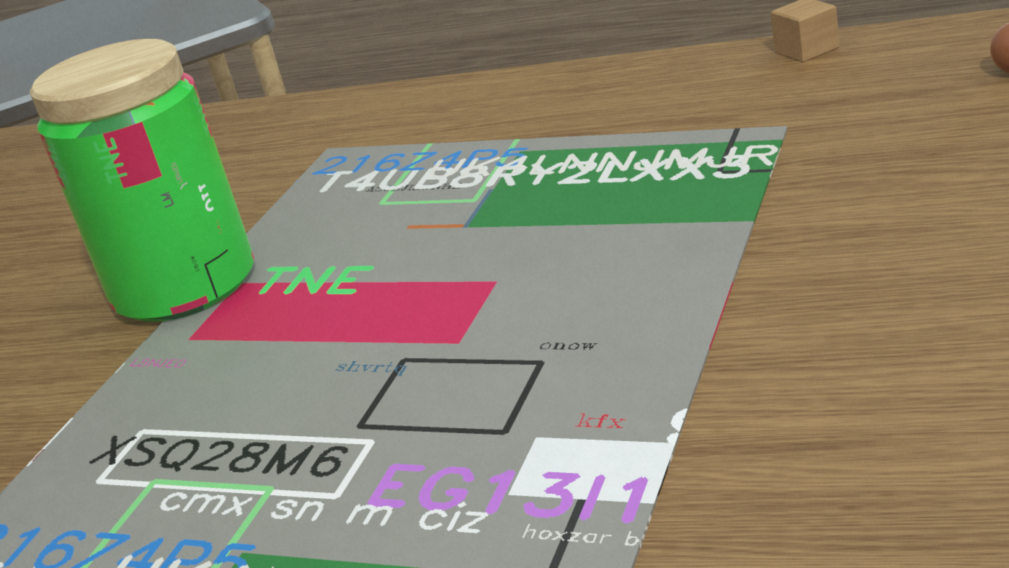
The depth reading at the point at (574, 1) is 295 centimetres.
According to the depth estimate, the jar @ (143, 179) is 65 centimetres from the camera.
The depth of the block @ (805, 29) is 80 centimetres.
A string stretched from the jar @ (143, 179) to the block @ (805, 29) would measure 40 centimetres.
